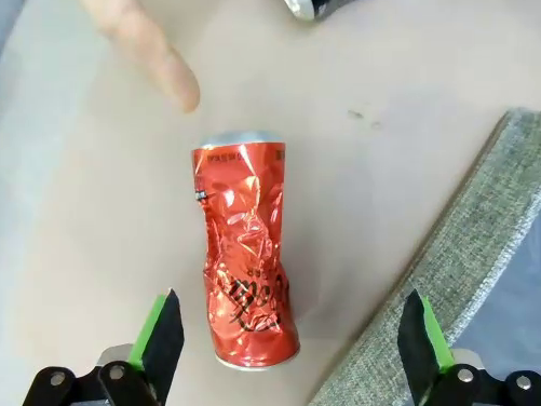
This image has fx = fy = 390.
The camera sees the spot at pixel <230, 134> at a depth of 232 millimeters.
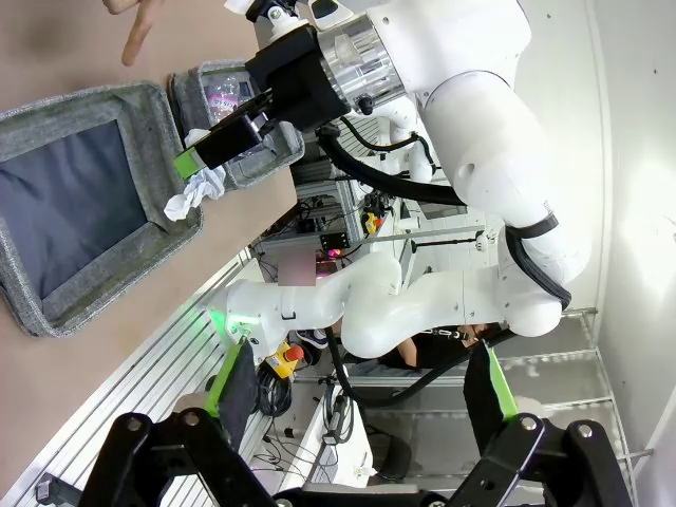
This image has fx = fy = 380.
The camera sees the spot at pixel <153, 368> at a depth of 652 millimeters.
